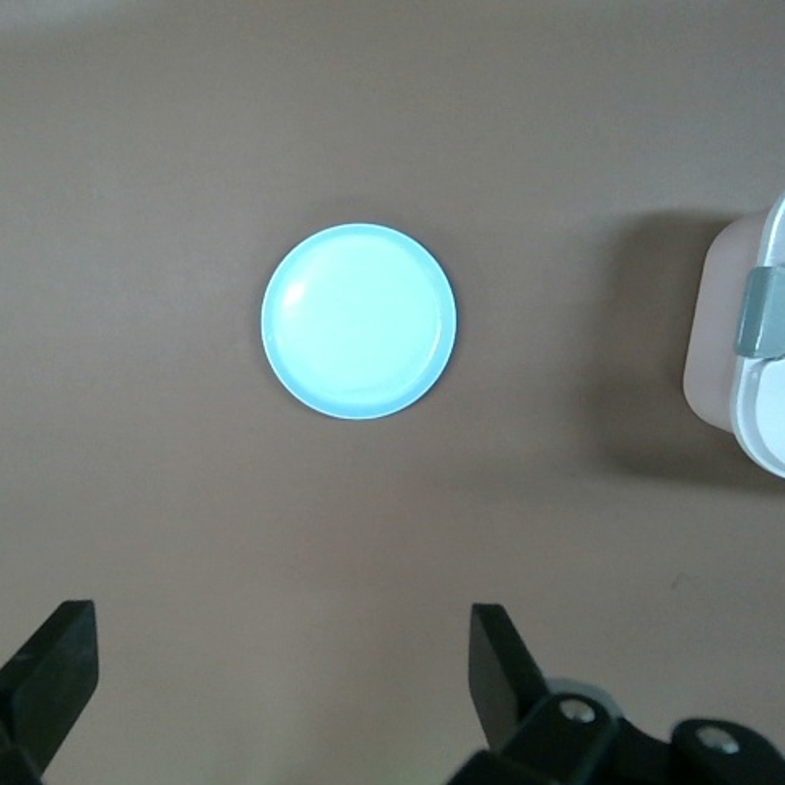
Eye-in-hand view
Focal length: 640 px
Is it a mistake to think the grey latch is larger in real life than the blue plate at (358, 322)? Answer: yes
Suppose the right arm holds the blue plate at (358, 322) and the left arm holds the grey latch, each across its width. Which arm has its fingers closer together, right arm or left arm? Answer: left arm
Is the grey latch lost if only the right half of the frame is kept? Answer: no
